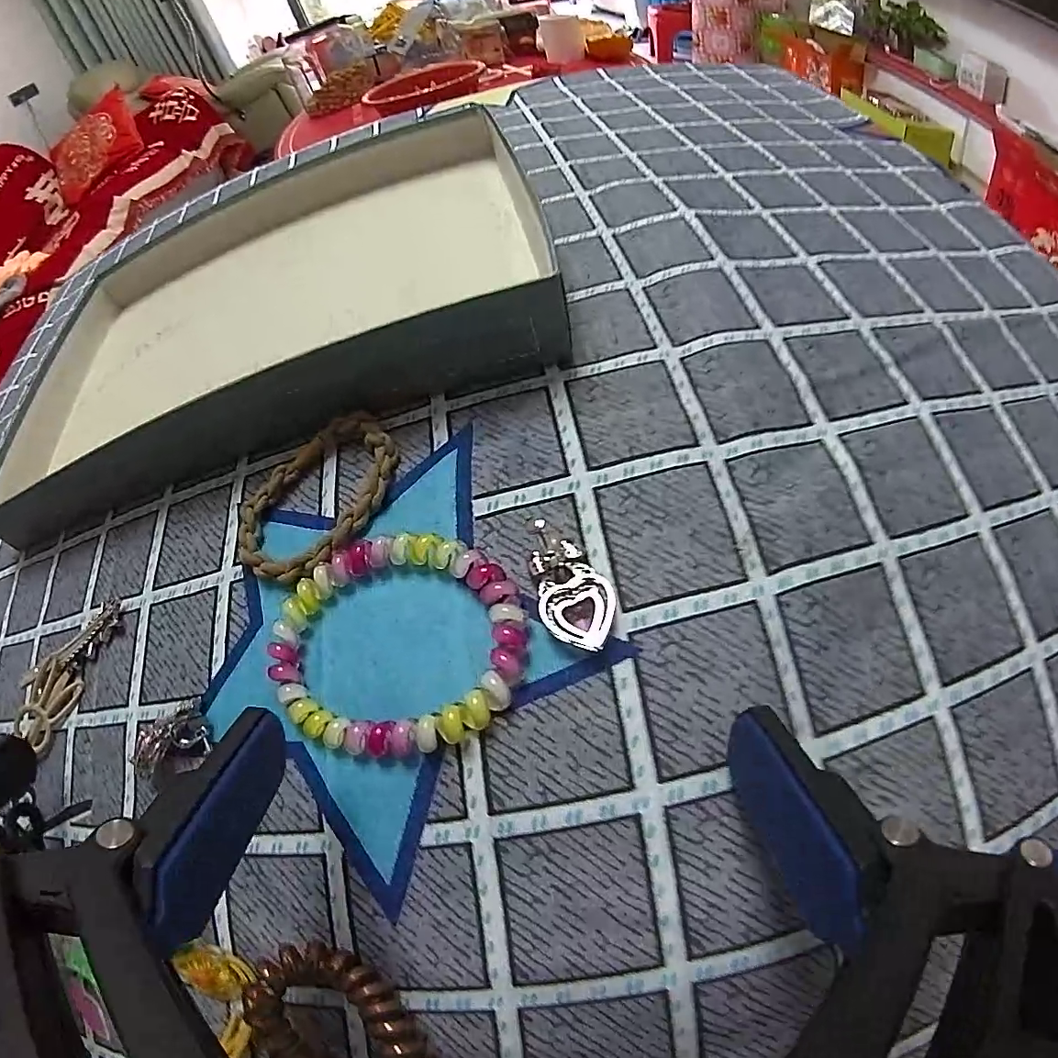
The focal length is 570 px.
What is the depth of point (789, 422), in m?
0.152
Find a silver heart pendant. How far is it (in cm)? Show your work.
Location: (574, 600)
Edges: (538, 612), (590, 565)
Size in the image = sqrt((590 - 538)^2 + (612 - 565)^2) = 70 px
Physical size ≈ 1.8 cm
Depth = focal length * physical size / size in the image = 570 * 1.8 / 70 = 14.7 cm
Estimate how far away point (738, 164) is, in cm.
22.9
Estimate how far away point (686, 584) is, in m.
0.137
